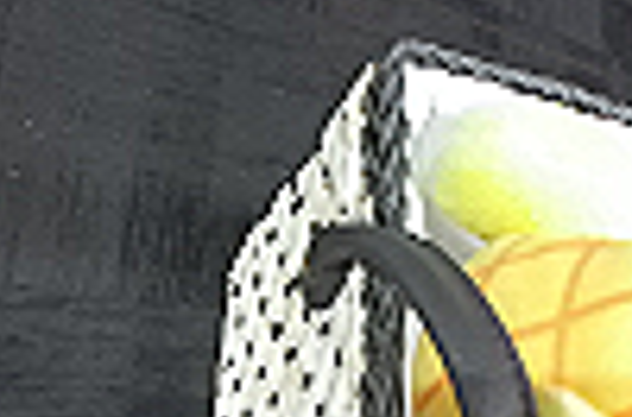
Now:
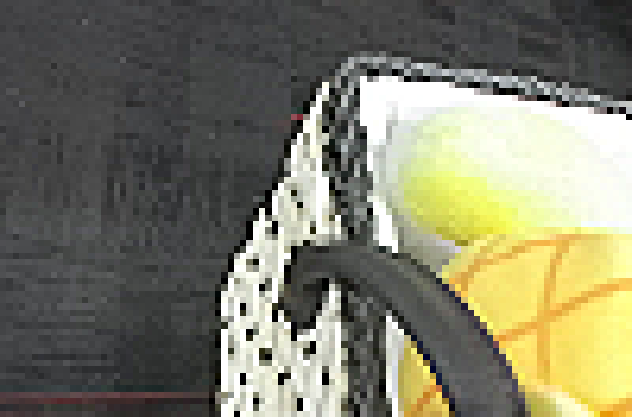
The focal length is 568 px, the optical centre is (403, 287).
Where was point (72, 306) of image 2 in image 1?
[82, 364]
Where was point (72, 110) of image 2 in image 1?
[92, 145]
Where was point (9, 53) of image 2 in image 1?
[26, 80]
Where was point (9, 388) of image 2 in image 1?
out of view
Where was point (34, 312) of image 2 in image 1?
[40, 372]
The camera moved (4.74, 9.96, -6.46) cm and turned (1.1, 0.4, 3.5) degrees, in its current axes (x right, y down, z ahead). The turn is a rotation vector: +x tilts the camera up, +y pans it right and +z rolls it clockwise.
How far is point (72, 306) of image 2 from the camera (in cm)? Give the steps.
In image 1: (82, 364)
Lens distortion: small
Corrected for the turn = (82, 364) rotated by (-1.1, -0.4, -3.5) degrees = (81, 395)
Parallax in y = 395 - 306 = 89 px
Pixels from centre = 395 - 287 = 108 px
Depth = (focal length × move down - pixels from centre × move ahead) / parallax = (568 × 9.96 - 108 × (-6.46)) / 89 = (5657.28 - (-697.68)) / 89 = 6354.96 / 89 = 71.4 cm
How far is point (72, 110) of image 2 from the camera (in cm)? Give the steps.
In image 1: (92, 145)
Lens distortion: small
Corrected for the turn = (92, 145) rotated by (-1.1, -0.4, -3.5) degrees = (80, 175)
Parallax in y = 175 - 110 = 65 px
Pixels from centre = 175 - 287 = -112 px
Depth = (focal length × move down - pixels from centre × move ahead) / parallax = (568 × 9.96 - (-112) × (-6.46)) / 65 = (5657.28 - 723.52) / 65 = 4933.76 / 65 = 75.9 cm
